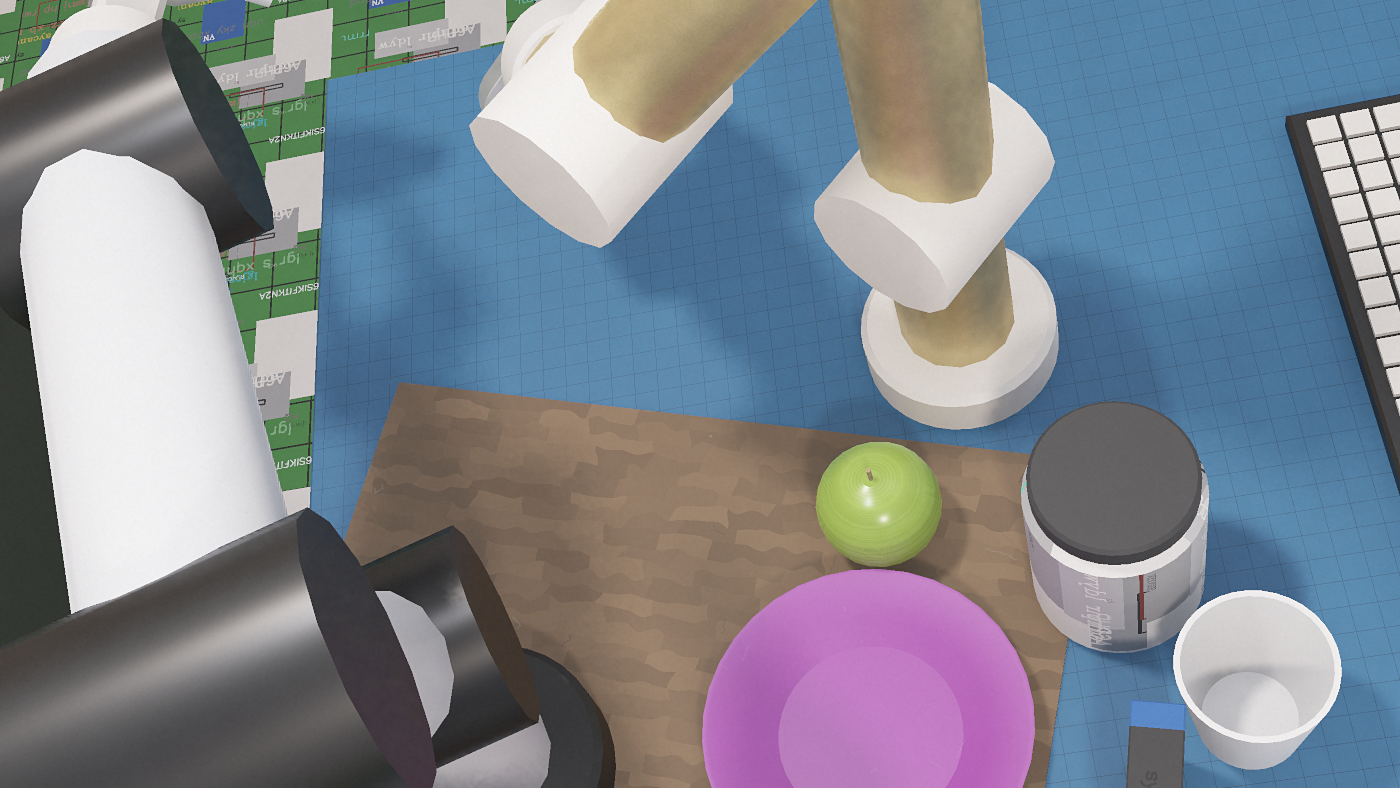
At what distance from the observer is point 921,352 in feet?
3.346

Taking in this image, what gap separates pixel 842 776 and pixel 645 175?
33.9cm

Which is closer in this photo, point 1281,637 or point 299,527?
point 299,527

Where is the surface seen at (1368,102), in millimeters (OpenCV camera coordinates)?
(393, -171, 1068)

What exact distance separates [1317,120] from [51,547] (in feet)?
3.381

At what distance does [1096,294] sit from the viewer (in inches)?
41.78

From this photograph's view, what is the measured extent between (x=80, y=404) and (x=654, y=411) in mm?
484

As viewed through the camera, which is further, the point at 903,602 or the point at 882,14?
the point at 903,602

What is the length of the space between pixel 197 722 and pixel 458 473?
0.561 m

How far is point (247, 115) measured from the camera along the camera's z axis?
238.7 cm

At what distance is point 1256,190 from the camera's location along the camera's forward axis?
107.2cm

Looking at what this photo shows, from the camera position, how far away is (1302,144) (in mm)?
1064

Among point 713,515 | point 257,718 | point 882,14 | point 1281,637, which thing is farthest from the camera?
point 713,515

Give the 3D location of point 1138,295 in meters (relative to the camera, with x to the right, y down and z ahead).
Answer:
(0.254, -0.057, 1.055)

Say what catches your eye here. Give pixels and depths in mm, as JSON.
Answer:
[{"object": "cup", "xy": [1256, 676], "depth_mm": 929}]

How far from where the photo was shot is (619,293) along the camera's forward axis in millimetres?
1135

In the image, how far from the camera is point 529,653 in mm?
990

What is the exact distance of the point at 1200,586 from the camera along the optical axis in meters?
0.931
